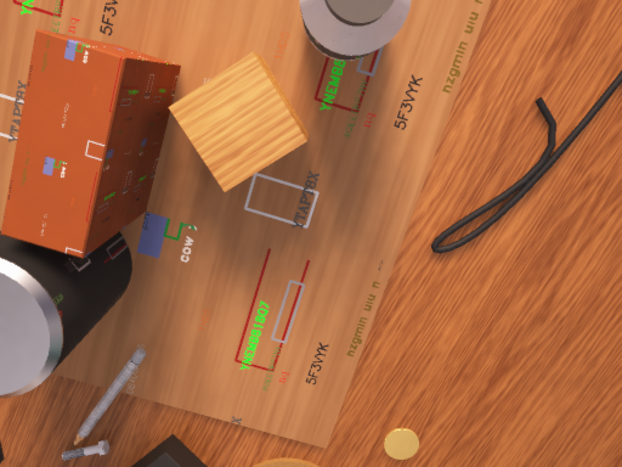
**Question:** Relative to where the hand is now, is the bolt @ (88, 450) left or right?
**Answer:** Going by the photo, left.

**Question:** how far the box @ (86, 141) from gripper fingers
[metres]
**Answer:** Close to 0.191 m.

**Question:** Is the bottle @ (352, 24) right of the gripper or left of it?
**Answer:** The bottle @ (352, 24)? right.

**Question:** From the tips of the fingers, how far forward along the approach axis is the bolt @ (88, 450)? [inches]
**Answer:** Roughly 10.0 in.

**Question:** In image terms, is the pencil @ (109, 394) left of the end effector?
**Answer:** Yes

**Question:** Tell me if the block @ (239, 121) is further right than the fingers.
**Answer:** No

